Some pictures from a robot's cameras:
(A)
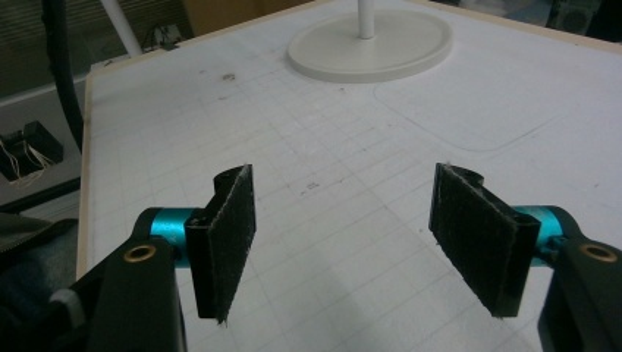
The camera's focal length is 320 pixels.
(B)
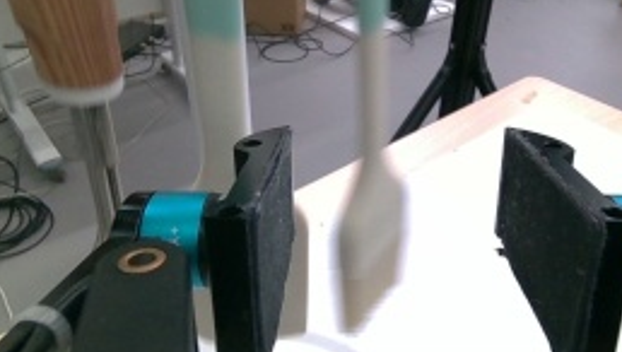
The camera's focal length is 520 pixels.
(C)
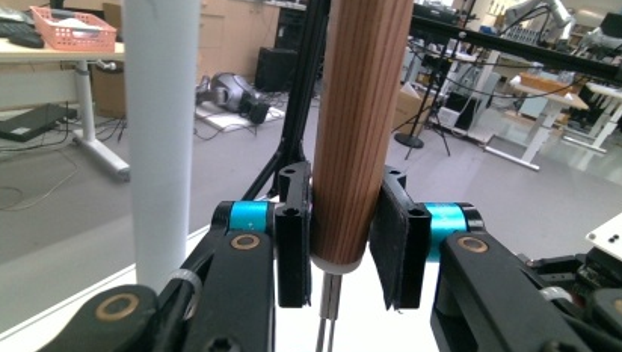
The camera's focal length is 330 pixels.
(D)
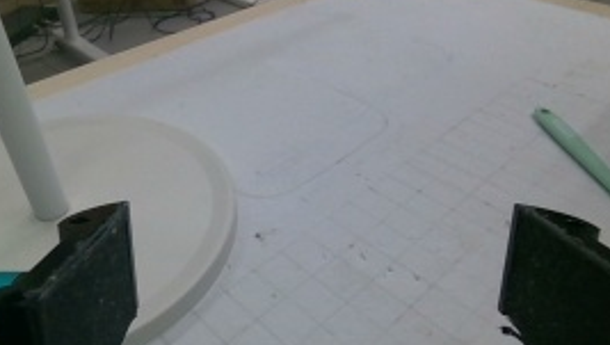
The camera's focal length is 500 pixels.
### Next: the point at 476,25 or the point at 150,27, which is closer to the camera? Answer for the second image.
the point at 476,25

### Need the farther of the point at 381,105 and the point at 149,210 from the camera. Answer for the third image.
the point at 149,210

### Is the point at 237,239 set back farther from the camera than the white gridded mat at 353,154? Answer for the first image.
no

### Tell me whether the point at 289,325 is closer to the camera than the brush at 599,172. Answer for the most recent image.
yes

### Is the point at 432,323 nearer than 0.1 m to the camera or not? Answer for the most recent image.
no

